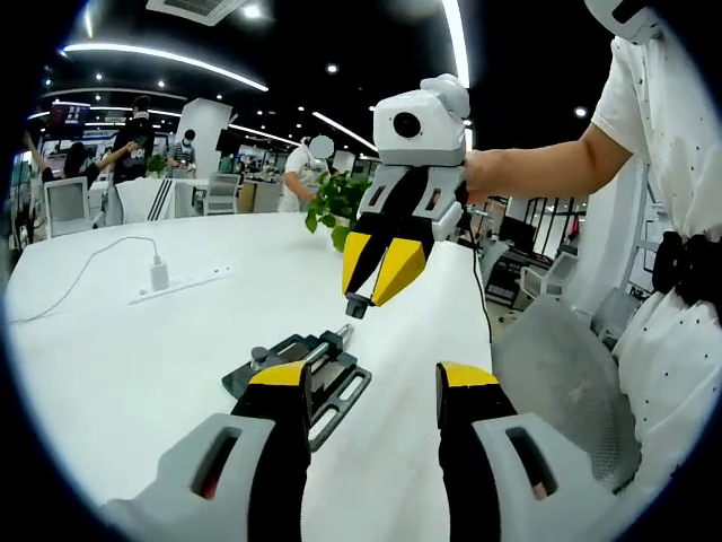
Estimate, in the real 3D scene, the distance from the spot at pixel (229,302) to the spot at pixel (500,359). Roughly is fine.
530mm
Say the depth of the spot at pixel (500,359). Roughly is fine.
385mm
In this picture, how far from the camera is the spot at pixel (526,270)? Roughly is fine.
2111mm
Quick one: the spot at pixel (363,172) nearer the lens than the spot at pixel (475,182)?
Nope
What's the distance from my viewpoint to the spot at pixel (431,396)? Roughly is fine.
292mm
